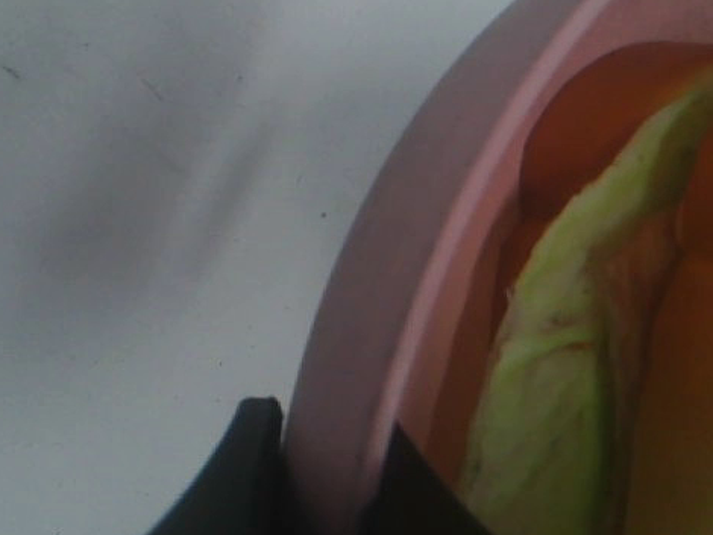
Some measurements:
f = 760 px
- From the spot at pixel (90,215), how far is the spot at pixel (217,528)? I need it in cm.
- roughly 17.9cm
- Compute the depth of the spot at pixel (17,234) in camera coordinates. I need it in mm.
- Looks like 225mm.
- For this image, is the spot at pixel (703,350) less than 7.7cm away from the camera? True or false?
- False
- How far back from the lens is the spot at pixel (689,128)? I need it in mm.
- The spot at pixel (689,128) sits about 125mm away.
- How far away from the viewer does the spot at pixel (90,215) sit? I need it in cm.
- I'd say 23.8cm.
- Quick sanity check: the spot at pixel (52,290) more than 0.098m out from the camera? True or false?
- True
